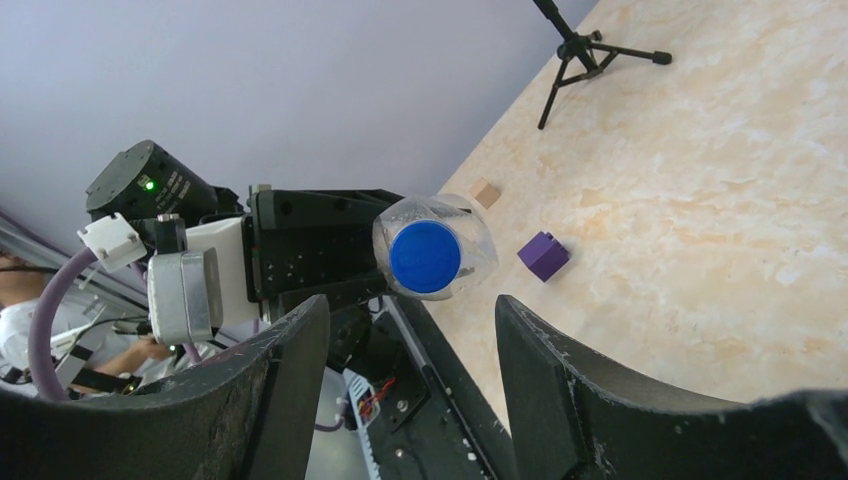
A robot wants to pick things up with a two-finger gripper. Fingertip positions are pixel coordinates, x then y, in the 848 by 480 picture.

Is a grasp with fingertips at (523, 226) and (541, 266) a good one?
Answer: No

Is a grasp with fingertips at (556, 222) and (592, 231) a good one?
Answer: No

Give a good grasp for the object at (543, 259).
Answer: [[522, 287], [585, 247]]

